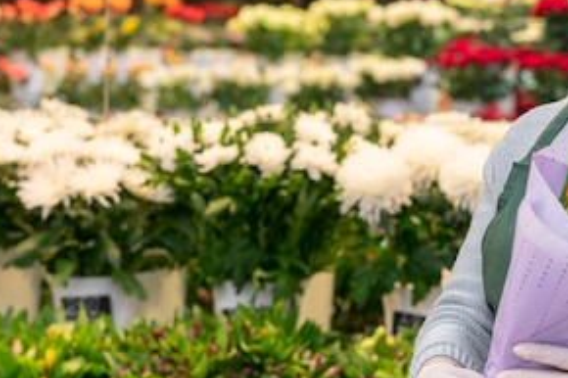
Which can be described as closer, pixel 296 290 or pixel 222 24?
pixel 296 290

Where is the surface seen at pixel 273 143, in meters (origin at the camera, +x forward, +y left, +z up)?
(3.66, 0.02, 0.09)

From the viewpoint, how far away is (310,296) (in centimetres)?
389

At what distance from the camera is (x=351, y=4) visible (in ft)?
15.7

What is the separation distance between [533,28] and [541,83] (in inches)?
5.9

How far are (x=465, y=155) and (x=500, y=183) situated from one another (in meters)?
1.44

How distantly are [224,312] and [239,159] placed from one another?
320mm

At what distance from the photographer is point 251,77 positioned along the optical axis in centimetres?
491

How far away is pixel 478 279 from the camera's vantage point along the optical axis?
2117 mm

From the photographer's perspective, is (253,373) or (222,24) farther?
(222,24)

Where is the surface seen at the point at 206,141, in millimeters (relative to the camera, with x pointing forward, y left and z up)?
(3754, 154, 94)

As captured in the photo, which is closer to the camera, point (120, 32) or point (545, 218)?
point (545, 218)

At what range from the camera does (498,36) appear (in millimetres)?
4597

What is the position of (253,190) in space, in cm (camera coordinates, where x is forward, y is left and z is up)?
(369, 6, 0)

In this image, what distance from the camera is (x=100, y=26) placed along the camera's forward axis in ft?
16.2

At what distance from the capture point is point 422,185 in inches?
143

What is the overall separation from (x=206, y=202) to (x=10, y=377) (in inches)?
25.2

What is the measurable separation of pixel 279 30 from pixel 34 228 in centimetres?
110

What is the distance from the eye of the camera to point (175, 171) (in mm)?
3767

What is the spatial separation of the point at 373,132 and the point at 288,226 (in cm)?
41

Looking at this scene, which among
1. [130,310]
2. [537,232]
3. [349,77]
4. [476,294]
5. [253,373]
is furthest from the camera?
[349,77]

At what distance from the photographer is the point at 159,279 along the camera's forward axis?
13.1ft

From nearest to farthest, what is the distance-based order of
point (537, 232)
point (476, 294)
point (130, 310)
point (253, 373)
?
point (537, 232), point (476, 294), point (253, 373), point (130, 310)
